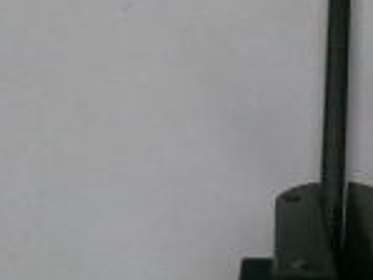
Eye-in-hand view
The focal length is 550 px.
Operator: Which object has the greater depth, pixel (178, 48) or pixel (331, 131)?
Robot: pixel (178, 48)
Operator: How far away from the viewer does the thin black chopstick at (336, 38) sit? [mm]
Robot: ~130 mm
Operator: Estimate depth: pixel (219, 266). [mm]
Robot: ~109 mm
